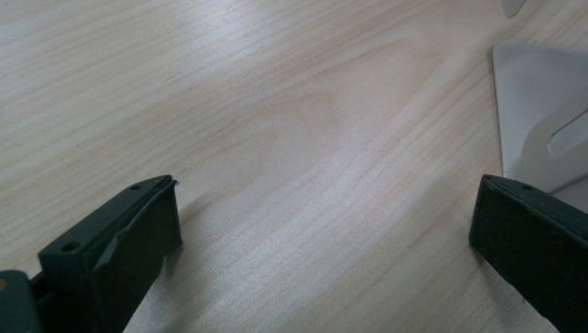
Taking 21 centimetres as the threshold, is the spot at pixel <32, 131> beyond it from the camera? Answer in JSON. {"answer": false}
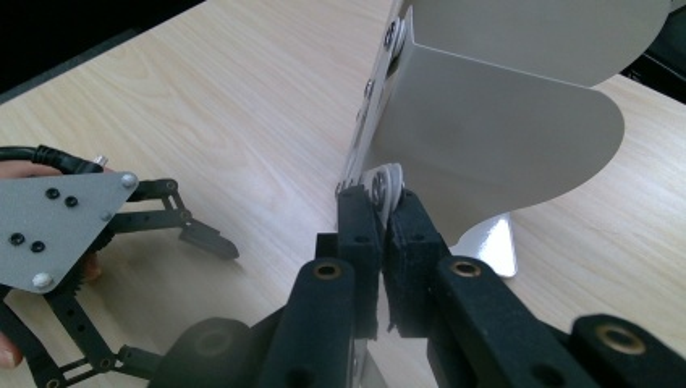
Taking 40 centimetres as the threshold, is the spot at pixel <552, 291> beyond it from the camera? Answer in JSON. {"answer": false}
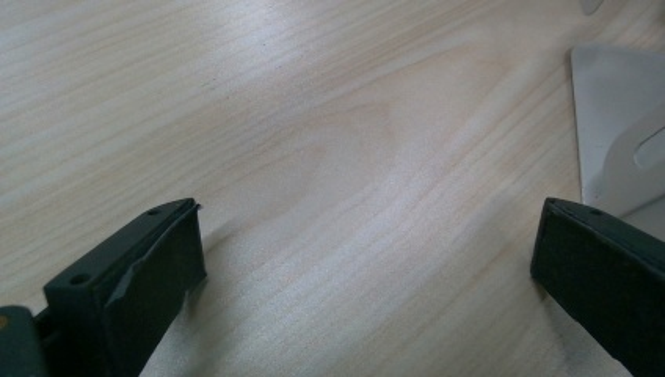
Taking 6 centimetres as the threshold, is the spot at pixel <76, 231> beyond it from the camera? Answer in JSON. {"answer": true}
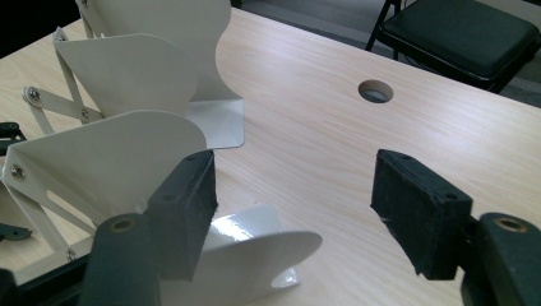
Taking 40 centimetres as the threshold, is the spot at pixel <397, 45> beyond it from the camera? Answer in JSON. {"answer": true}
